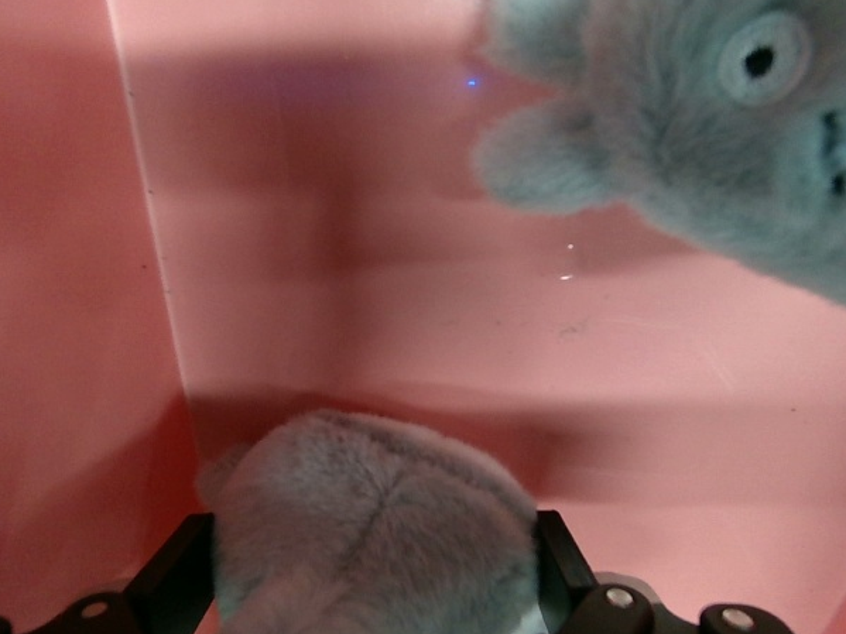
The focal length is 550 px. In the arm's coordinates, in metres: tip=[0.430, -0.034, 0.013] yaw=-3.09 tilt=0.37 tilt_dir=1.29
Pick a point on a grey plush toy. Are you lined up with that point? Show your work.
Grey plush toy: pixel (373, 540)
Going straight down, the gripper lands at: (382, 484)
Error right in the picture: about 0.007 m
Error up in the picture: about 0.032 m, after correcting for the viewing angle (in raw pixels, the point is below the landing spot)
Picture right, in the arm's axes = (cos(yaw), sin(yaw)) = (cos(-3.09), sin(-3.09)) = (-0.999, -0.052)
Picture up, in the arm's axes = (-sin(yaw), cos(yaw)) = (0.052, -0.999)
Move = error right * picture right + error up * picture up = 0.007 * (-0.999, -0.052) + 0.032 * (0.052, -0.999) = (-0.005, -0.032) m
Goal = tip + move = (0.430, -0.034) + (-0.005, -0.032) = (0.425, -0.066) m
Length of the move = sqrt((-0.005)^2 + (-0.032)^2) = 0.032 m
Lined up (within 0.02 m)? 0.032 >= 0.02, so no
